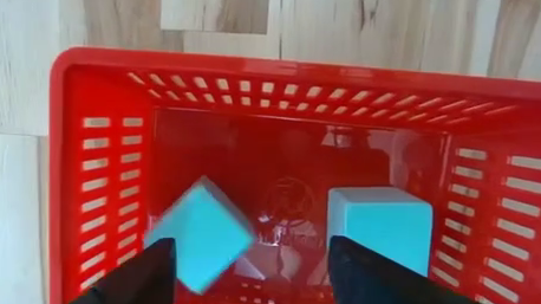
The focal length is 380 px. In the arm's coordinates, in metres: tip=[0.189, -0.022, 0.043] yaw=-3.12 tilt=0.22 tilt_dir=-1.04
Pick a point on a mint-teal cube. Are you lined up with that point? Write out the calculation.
Mint-teal cube: pixel (378, 215)
Going straight down, the gripper lands at: (261, 213)
Error right in the picture ≈ 0.040 m
Error up in the picture ≈ 0.006 m
Picture right, in the arm's axes = (cos(yaw), sin(yaw)) = (cos(-3.12), sin(-3.12)) = (-1.000, -0.022)
Picture up, in the arm's axes = (-sin(yaw), cos(yaw)) = (0.022, -1.000)
Move = error right × picture right + error up × picture up = 0.040 × (-1.000, -0.022) + 0.006 × (0.022, -1.000) = (-0.040, -0.007) m
Target = tip + move = (0.189, -0.022) + (-0.040, -0.007) = (0.149, -0.029) m
Length of the move = √((-0.040)² + (-0.007)²) = 0.041 m
Lined up (within 0.02 m)? 0.041 ≥ 0.02, so no
